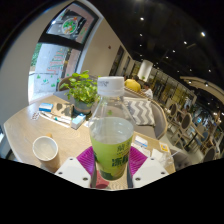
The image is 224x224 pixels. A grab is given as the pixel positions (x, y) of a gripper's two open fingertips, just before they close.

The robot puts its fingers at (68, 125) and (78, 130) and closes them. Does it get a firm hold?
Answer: No

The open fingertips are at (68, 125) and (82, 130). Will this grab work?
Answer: No

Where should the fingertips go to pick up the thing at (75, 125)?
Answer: [[70, 121], [84, 125]]

